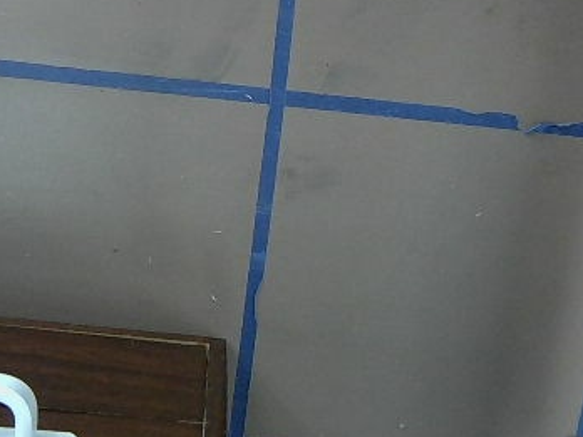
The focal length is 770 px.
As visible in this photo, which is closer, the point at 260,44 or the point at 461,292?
the point at 260,44

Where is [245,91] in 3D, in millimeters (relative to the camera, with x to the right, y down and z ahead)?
(-29, -79, 478)

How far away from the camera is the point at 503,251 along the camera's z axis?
1.690 ft

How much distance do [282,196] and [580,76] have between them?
20.3 cm

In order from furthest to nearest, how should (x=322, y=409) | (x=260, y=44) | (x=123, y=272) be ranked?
(x=322, y=409)
(x=123, y=272)
(x=260, y=44)

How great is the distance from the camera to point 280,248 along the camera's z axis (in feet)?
1.655

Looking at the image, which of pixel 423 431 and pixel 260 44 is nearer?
pixel 260 44

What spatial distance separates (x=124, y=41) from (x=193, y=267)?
150mm

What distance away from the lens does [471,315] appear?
1.722 ft

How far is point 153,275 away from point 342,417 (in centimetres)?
16.2

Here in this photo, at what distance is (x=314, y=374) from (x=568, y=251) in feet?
0.614

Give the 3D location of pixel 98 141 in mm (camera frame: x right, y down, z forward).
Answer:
(-121, -48, 479)

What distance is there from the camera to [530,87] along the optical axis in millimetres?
489

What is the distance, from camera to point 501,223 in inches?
20.08

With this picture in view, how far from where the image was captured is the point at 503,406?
543mm

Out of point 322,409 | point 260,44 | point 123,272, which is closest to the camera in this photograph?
point 260,44

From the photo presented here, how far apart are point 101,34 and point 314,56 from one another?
131mm

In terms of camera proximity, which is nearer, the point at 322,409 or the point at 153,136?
the point at 153,136

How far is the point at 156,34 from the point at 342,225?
168 mm

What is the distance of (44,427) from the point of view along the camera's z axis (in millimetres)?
383

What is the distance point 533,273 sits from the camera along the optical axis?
1.707 ft

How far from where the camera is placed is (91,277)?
501 mm

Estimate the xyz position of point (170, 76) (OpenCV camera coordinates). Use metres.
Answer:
(-0.075, -0.088, 0.472)
